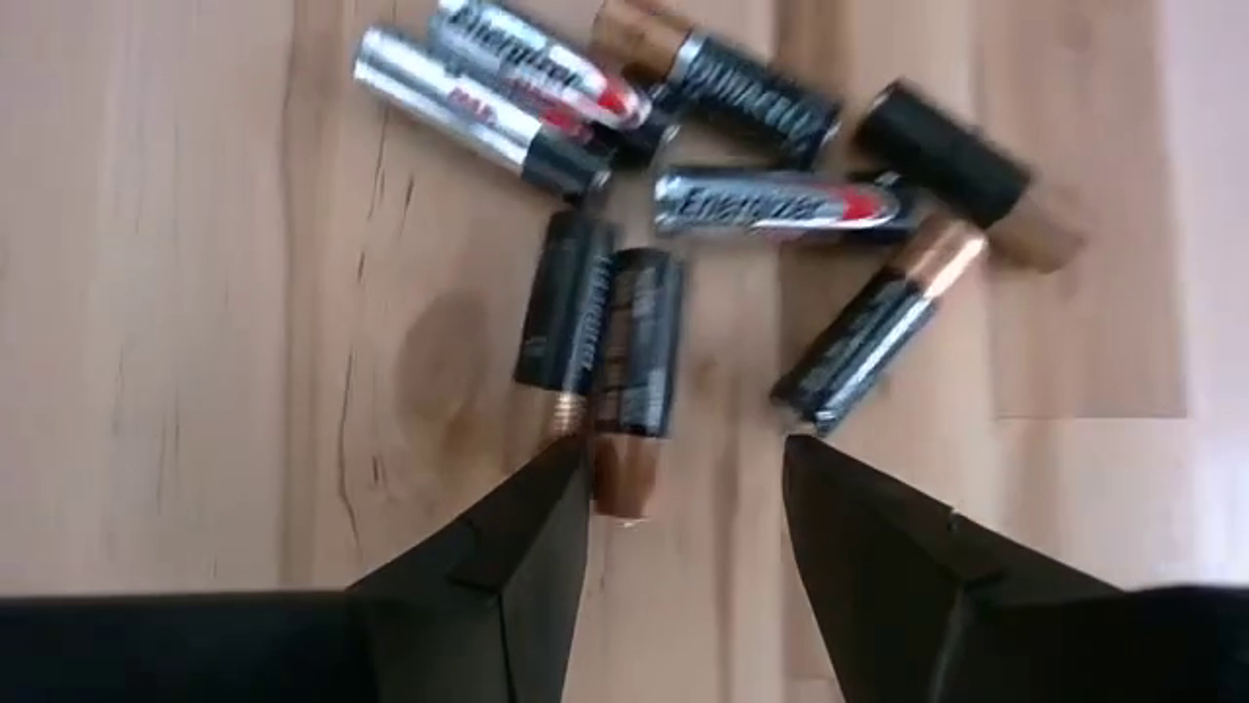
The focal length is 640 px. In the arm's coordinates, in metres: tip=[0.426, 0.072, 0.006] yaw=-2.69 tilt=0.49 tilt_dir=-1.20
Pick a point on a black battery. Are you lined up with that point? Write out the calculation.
Black battery: pixel (629, 372)
Where the gripper would land: (688, 459)
Error right in the image ≈ -0.012 m
Error up in the image ≈ 0.016 m
Image right, in the arm's axes = (cos(yaw), sin(yaw)) = (cos(-2.69), sin(-2.69)) = (-0.900, -0.436)
Image up, in the arm's axes = (-sin(yaw), cos(yaw)) = (0.436, -0.900)
Move = error right * image right + error up * image up = -0.012 * (-0.900, -0.436) + 0.016 * (0.436, -0.900) = (0.018, -0.009) m
Target = tip + move = (0.426, 0.072) + (0.018, -0.009) = (0.444, 0.063) m
Length of the move = sqrt(0.018^2 + (-0.009)^2) = 0.02012 m
Lined up (within 0.02 m)? 0.02012 >= 0.02, so no
